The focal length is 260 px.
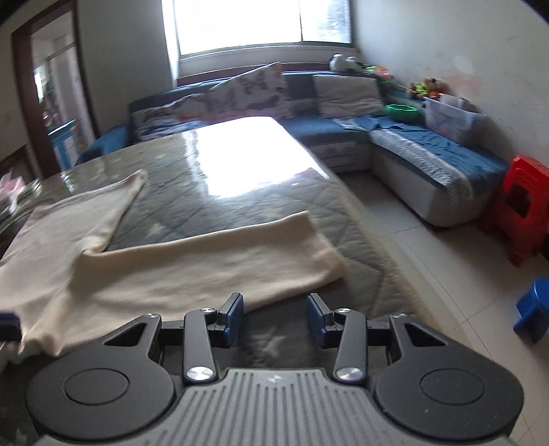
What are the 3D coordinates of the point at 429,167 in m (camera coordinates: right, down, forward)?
(0.796, -0.365, 1.110)

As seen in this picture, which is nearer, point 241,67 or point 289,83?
point 289,83

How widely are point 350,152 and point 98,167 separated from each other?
1.490 m

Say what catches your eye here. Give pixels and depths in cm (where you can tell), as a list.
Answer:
- blue stool (535, 309)
- sleeve (240, 261): 21.0 cm
- blue sofa (429, 151): 119.1 cm
- red stool (525, 206)

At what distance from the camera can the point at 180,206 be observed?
29.2 centimetres

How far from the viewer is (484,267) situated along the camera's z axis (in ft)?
3.237

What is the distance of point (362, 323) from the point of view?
0.292 ft

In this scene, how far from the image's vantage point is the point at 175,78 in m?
1.828

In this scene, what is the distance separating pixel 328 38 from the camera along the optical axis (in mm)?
2307

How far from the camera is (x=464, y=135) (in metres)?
1.240

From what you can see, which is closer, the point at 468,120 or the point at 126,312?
the point at 126,312

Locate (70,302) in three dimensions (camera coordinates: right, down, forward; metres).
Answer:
(-0.185, 0.057, 0.172)

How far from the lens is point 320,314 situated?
110 mm

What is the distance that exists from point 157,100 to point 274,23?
5.441 feet

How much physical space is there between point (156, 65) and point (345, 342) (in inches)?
92.29

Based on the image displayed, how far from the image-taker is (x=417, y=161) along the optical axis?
46.36 inches

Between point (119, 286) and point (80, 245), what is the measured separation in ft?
0.330
